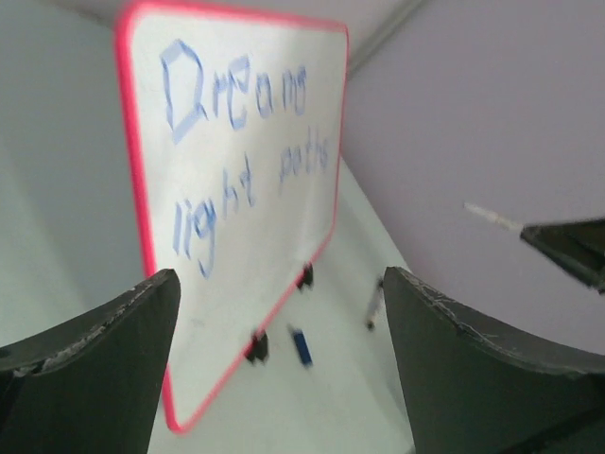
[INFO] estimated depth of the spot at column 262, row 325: 422 mm
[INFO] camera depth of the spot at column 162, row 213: 235 mm
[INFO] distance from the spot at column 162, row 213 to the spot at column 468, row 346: 194 mm
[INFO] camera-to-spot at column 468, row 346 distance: 83 mm
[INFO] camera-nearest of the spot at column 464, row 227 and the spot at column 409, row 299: the spot at column 409, row 299
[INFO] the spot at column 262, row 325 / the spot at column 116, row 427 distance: 334 mm
